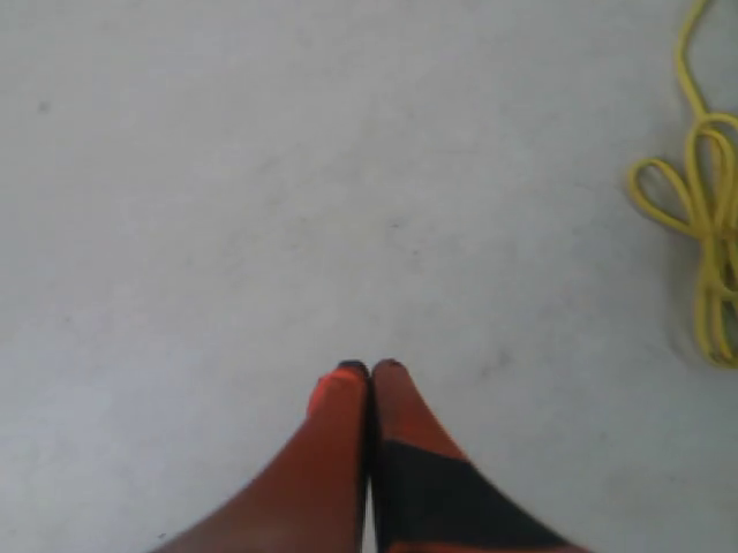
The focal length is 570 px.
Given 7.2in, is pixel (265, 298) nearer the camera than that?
Nope
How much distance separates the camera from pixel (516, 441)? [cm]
It's roughly 27.5cm from the lens.
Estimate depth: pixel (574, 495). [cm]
27.1cm.
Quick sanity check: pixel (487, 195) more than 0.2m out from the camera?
Yep
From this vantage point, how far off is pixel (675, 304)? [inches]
Looks like 11.2in.
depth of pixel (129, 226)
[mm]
That's 288mm.
